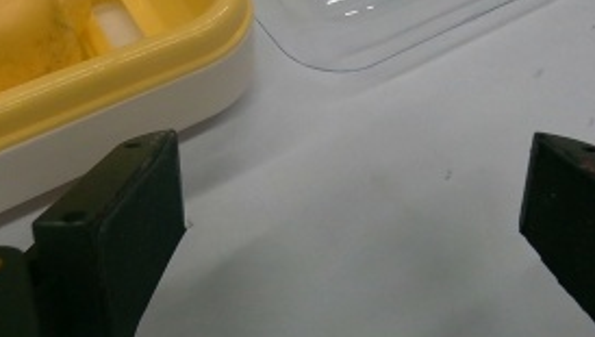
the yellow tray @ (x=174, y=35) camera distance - 4.1 in.
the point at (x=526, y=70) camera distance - 5.9 in.
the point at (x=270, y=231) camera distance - 4.7 in.
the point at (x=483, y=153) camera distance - 5.2 in.
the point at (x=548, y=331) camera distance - 4.2 in.
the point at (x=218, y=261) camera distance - 4.5 in.
